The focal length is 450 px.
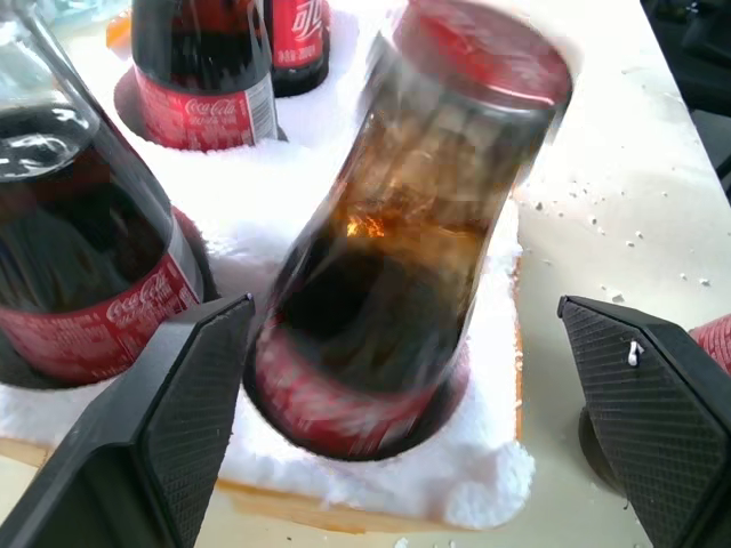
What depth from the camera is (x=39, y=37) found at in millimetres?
82

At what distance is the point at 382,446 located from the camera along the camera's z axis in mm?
111

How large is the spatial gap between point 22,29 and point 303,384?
0.285ft

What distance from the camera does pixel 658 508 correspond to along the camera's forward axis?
68 mm

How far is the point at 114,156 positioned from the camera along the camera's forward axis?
9.7 cm

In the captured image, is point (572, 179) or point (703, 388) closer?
point (703, 388)

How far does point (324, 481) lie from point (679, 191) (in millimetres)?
375

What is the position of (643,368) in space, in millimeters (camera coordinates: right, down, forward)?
(45, 15, 73)

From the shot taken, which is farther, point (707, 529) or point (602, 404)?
point (602, 404)

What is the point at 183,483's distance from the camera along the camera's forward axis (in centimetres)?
6.5

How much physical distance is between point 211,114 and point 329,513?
12.9 centimetres

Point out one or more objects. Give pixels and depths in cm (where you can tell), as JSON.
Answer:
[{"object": "crate", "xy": [480, 467], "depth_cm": 11.3}, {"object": "cola bottle", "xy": [80, 228]}]

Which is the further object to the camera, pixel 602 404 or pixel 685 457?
pixel 602 404

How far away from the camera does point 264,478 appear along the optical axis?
3.89 inches

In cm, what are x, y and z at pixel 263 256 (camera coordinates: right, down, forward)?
(-3.2, -0.6, 14.0)

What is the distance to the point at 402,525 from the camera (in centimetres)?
10.5

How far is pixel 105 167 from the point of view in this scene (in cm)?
9.4

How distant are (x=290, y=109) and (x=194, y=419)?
7.05 inches
